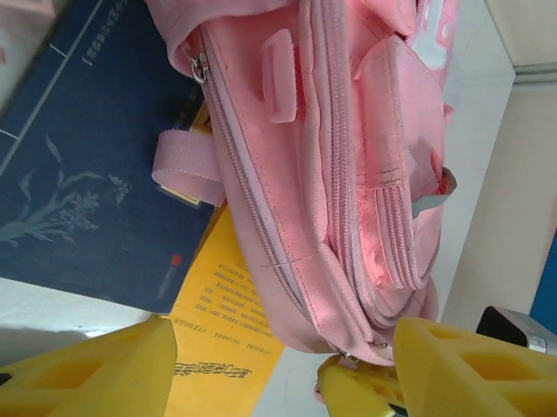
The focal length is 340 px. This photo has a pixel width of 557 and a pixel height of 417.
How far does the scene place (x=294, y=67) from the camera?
0.483 feet

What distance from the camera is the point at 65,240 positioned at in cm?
19.4

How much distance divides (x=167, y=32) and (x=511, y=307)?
754 millimetres

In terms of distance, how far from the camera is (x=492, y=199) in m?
0.711

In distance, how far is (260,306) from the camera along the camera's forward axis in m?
0.309

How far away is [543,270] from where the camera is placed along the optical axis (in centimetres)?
63.3

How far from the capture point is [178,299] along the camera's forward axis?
0.253m

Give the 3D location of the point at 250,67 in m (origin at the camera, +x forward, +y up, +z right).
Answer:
(0.158, 0.065, -0.013)

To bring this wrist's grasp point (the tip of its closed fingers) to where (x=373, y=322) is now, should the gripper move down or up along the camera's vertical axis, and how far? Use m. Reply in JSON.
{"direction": "down", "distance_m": 0.026}

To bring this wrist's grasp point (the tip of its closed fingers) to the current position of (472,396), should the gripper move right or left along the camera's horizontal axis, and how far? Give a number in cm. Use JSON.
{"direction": "right", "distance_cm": 3.1}

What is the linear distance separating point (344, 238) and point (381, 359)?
7.7 cm

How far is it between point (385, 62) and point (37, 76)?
0.175 meters

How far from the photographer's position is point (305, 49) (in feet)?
0.479

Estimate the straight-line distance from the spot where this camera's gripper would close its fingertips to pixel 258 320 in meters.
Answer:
0.229

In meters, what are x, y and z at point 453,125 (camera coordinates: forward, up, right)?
(0.539, 0.131, 0.277)

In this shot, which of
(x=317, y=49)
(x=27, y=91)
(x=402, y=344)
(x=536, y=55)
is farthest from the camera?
(x=536, y=55)

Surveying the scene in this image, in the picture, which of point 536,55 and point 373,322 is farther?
point 536,55

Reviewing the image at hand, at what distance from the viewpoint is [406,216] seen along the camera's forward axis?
0.168 meters

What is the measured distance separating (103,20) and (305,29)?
0.119 metres

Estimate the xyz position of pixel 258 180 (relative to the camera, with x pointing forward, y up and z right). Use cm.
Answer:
(16.2, 1.3, -1.0)

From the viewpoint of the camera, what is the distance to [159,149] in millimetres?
204

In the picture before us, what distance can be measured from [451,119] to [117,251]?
50.9cm

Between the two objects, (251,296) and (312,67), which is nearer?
(312,67)

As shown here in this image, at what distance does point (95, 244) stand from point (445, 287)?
2.115 feet

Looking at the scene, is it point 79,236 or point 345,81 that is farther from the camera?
point 79,236

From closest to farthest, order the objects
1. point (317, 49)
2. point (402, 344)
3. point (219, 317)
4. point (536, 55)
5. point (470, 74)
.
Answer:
point (402, 344), point (317, 49), point (219, 317), point (470, 74), point (536, 55)

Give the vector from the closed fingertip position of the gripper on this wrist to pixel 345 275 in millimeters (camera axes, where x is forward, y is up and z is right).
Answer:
(72, 2, 31)
